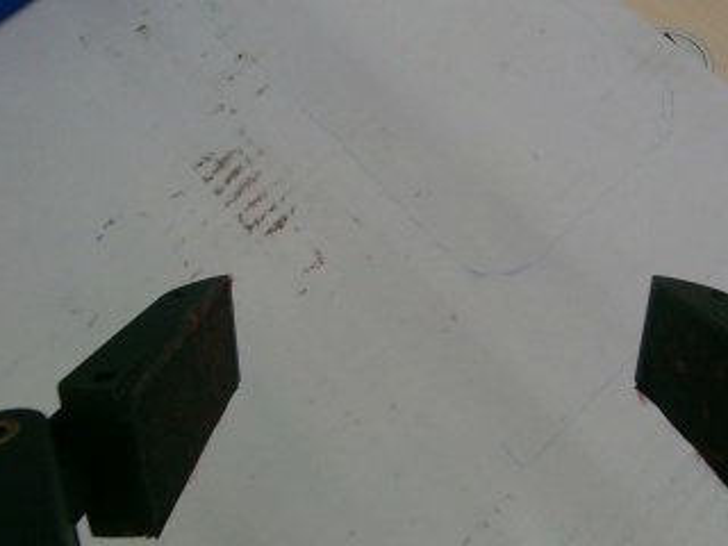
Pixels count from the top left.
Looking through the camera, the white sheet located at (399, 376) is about 28 cm away.
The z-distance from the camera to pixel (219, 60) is 35 cm.
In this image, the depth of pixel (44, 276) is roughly 32 cm.
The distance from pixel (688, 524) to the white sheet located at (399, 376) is 17 cm.
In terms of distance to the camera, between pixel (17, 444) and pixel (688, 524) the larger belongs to pixel (688, 524).
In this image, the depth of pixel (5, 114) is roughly 36 cm.
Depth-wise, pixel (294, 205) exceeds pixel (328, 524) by 5 cm.
